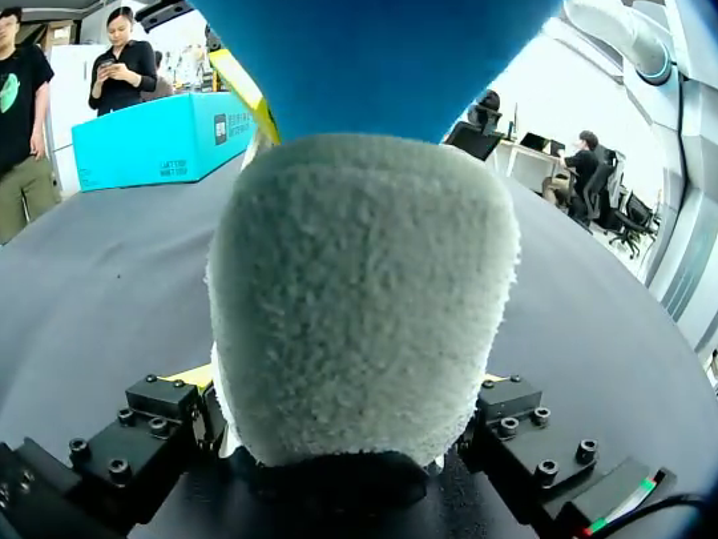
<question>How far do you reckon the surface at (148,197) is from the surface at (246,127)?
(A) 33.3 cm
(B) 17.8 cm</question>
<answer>A</answer>
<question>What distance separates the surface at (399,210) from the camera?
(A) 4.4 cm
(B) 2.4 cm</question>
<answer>A</answer>
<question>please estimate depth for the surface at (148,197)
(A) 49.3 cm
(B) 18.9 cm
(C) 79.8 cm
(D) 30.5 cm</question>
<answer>D</answer>
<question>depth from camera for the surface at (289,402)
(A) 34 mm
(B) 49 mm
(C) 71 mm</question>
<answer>B</answer>
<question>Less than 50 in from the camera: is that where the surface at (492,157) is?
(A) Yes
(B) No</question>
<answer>B</answer>
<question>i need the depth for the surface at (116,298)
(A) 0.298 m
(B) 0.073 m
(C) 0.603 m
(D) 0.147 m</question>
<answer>D</answer>
